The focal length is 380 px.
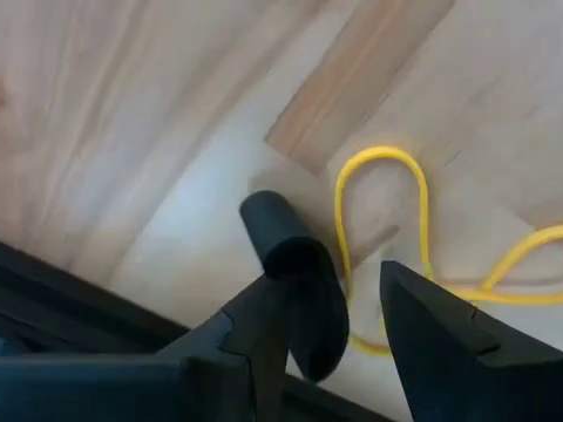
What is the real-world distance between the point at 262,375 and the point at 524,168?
79mm

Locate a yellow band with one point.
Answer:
(421, 236)

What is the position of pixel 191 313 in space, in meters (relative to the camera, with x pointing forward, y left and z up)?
(0.142, 0.033, -0.038)

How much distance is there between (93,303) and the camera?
0.136m

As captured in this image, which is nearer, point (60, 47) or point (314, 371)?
point (60, 47)

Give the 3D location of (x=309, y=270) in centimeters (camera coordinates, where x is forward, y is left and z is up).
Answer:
(10.0, -0.7, -1.6)

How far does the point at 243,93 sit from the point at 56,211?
7.2 centimetres

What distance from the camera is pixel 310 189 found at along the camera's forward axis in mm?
102

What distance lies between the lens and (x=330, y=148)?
94 mm

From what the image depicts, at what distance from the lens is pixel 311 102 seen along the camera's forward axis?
88 mm

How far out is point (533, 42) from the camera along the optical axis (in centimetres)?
7.4

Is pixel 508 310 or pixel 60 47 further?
pixel 508 310

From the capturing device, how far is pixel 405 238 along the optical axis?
109mm

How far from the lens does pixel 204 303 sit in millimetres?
138

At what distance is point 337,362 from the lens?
0.111 meters

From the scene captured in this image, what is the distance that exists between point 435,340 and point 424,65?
0.186 feet

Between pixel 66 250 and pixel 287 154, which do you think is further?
pixel 66 250

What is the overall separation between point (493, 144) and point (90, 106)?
9.8cm
